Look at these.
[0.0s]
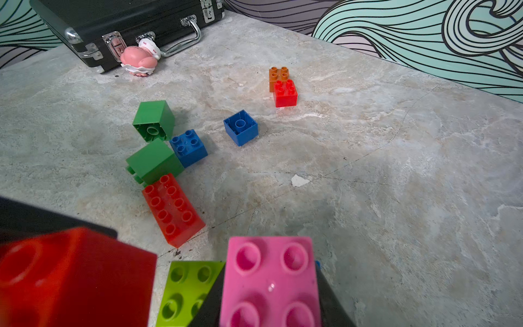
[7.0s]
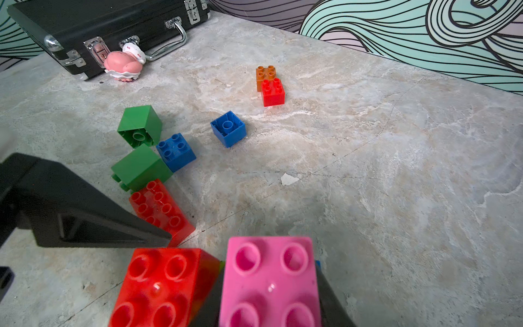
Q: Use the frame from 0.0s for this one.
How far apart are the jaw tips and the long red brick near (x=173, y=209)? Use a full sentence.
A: The long red brick near (x=173, y=209) sits 12.3 centimeters from the gripper's fingertips.
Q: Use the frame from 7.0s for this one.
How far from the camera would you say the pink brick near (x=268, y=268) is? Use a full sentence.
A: The camera sees the pink brick near (x=268, y=268) at a depth of 6.7 centimeters.
